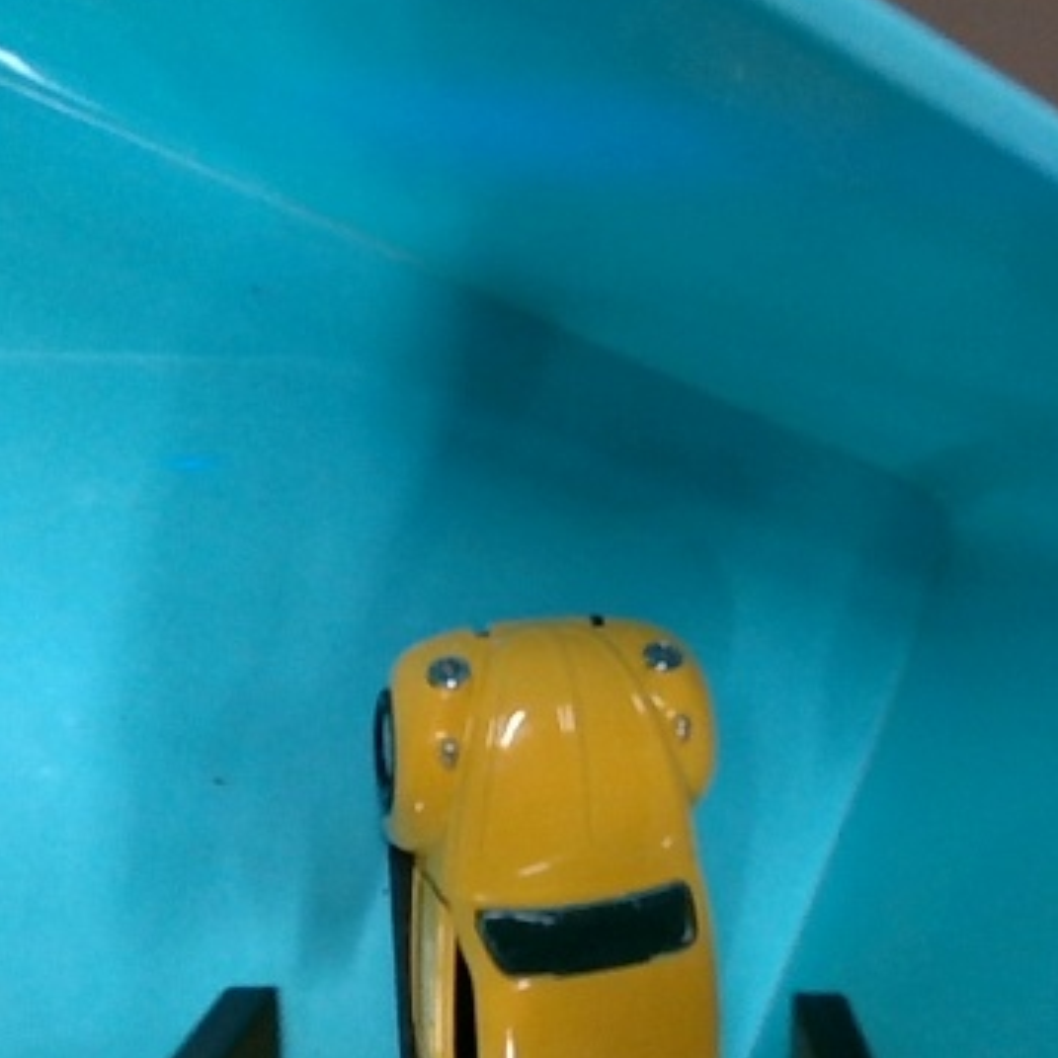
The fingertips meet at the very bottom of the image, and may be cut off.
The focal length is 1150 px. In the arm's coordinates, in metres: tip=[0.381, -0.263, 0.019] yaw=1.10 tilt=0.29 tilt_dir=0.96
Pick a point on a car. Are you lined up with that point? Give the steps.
Car: at (558, 943)
Spot straight below the gripper: (544, 1041)
Error right in the picture ≈ 0.000 m
Error up in the picture ≈ 0.019 m
Picture right, in the arm's axes = (cos(yaw), sin(yaw)) = (cos(1.10), sin(1.10)) = (0.454, 0.891)
Picture up, in the arm's axes = (-sin(yaw), cos(yaw)) = (-0.891, 0.454)
Move = error right · picture right + error up · picture up = 0.000 · (0.454, 0.891) + 0.019 · (-0.891, 0.454) = (-0.017, 0.009) m
New position = tip + move = (0.381, -0.263) + (-0.017, 0.009) = (0.364, -0.254) m
Distance to move = √((-0.017)² + 0.009²) = 0.019 m
Lined up (within 0.02 m)? 0.019 < 0.02, so yes
